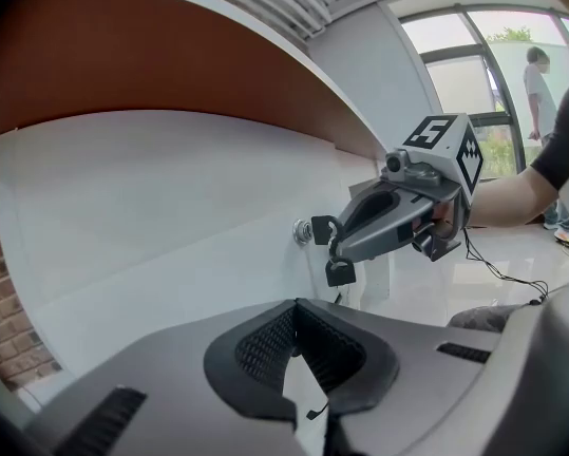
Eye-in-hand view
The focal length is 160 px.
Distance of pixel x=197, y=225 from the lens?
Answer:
The depth is 91 mm.
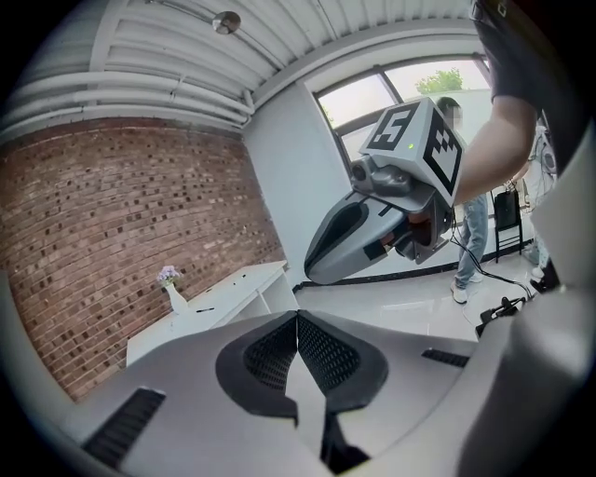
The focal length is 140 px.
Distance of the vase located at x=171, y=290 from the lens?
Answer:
The depth is 737 mm.
